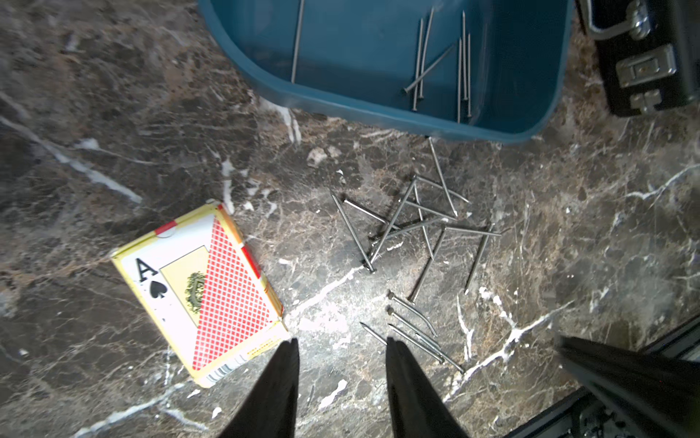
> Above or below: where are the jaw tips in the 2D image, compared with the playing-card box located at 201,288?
The jaw tips appear below the playing-card box located at 201,288 in the 2D image.
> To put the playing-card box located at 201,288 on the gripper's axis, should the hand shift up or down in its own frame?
Move the gripper down.
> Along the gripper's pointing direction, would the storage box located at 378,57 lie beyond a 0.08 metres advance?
yes
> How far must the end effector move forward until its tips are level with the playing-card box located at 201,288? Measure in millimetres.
Approx. 61 millimetres.
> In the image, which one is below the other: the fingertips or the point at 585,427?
In the image, the point at 585,427 is below the fingertips.
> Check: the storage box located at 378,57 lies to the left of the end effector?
no
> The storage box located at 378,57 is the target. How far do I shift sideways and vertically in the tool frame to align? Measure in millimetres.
It's 29 millimetres to the right and 104 millimetres up in the gripper's frame.
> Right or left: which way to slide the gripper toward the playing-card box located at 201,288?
Hmm, left.
